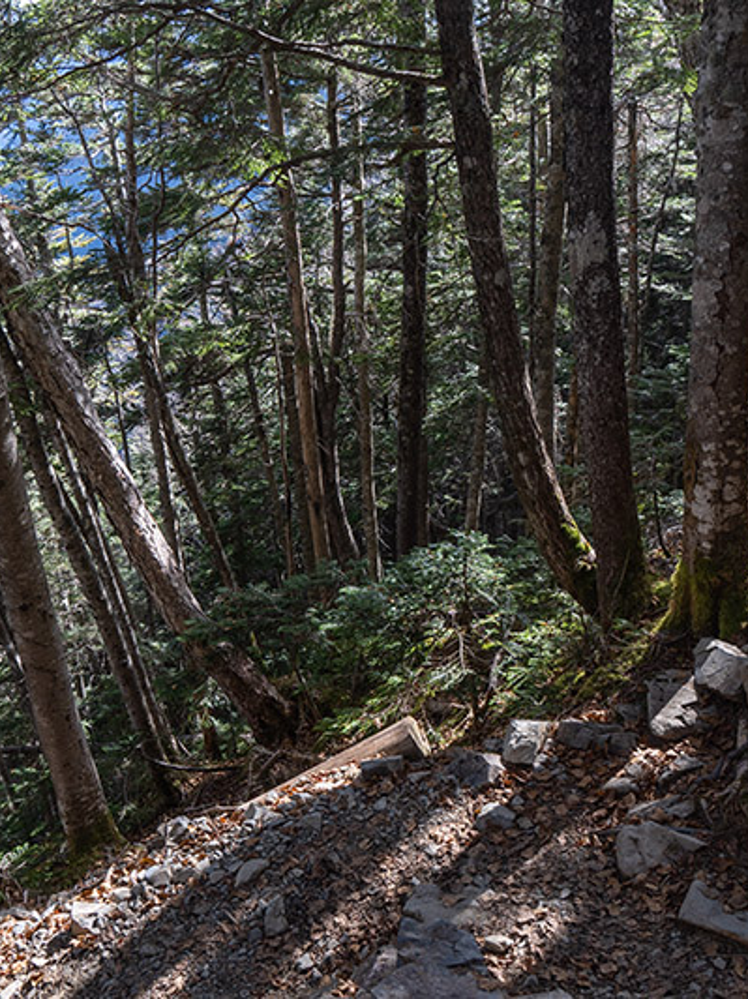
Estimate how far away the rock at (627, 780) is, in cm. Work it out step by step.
Edges: (609, 794), (646, 762)
Physical size ≈ 29.3 cm
Size in pixels = √((646 - 609)² + (794 - 762)²) = 49 px
Focal length ≈ 710 px
Depth = focal length · physical size / size in pixels = 710 · 29.3 / 49 = 424.6 cm
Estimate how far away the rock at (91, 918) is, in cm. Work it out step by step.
Edges: (70, 911), (112, 911)
Physical size ≈ 28.0 cm
Size in pixels = 112 - 70 = 42 px
Depth = focal length · physical size / size in pixels = 710 · 28.0 / 42 = 473.3 cm
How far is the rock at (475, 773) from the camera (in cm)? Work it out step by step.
Edges: (446, 770), (504, 770)
Physical size ≈ 39.7 cm
Size in pixels = 504 - 446 = 58 px
Depth = focal length · physical size / size in pixels = 710 · 39.7 / 58 = 486.0 cm
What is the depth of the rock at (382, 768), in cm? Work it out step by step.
Edges: (358, 774), (406, 762)
Physical size ≈ 37.6 cm
Size in pixels = √((406 - 358)² + (774 - 762)²) = 49 px
Depth = focal length · physical size / size in pixels = 710 · 37.6 / 49 = 544.8 cm
